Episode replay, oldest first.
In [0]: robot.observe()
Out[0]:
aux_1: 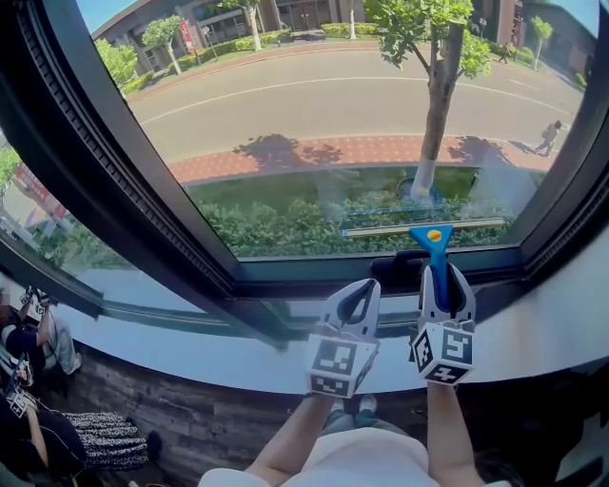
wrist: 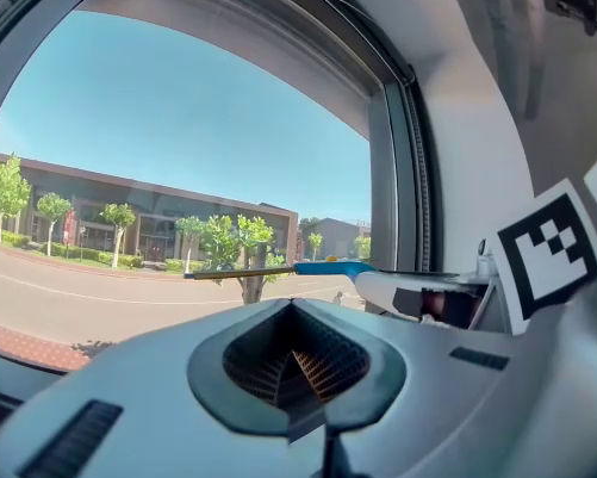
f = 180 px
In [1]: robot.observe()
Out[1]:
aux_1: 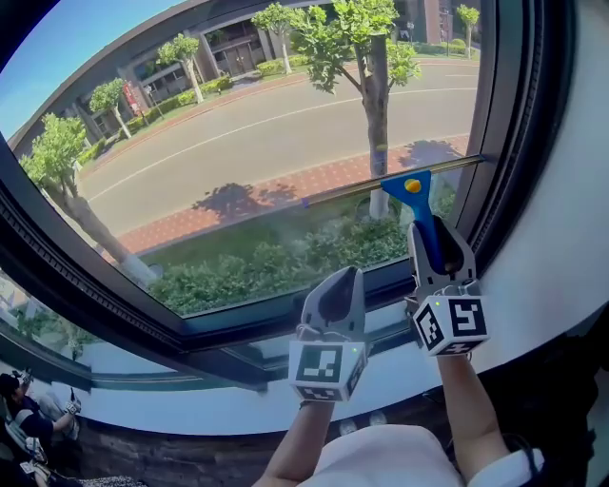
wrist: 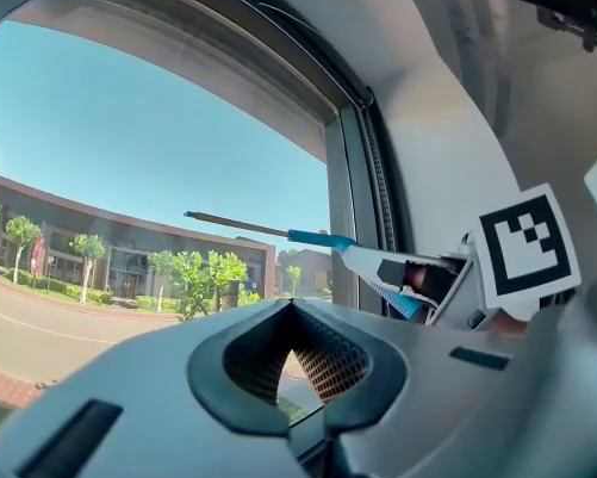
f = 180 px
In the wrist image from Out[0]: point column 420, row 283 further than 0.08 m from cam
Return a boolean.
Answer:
True
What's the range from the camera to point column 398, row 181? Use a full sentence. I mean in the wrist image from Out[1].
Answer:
Looking through the camera, point column 398, row 181 is about 0.423 m away.
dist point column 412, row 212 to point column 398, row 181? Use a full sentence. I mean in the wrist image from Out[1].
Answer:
The vector from point column 412, row 212 to point column 398, row 181 has a length of 0.089 m.
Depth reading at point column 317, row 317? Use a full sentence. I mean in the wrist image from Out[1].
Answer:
Seen from the camera, point column 317, row 317 lies at a depth of 0.086 m.
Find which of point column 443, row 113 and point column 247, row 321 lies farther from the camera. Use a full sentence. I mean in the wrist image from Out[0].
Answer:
When point column 443, row 113 and point column 247, row 321 are compared by camera distance, the farther is point column 443, row 113.
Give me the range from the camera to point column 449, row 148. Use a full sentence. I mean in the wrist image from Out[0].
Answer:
Seen from the camera, point column 449, row 148 lies at a depth of 0.394 m.
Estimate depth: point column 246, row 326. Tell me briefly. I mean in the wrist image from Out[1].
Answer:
The depth of point column 246, row 326 is 0.075 m.
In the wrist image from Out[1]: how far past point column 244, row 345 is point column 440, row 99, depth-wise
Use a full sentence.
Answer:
The depth gap between point column 244, row 345 and the farther point column 440, row 99 is 0.267 m.
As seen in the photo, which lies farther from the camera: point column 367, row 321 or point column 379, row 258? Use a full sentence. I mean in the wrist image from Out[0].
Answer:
Of the pair point column 367, row 321 and point column 379, row 258, the one farther out is point column 379, row 258.
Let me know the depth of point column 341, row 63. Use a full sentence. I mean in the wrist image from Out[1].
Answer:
The z-distance from the camera to point column 341, row 63 is 0.340 m.
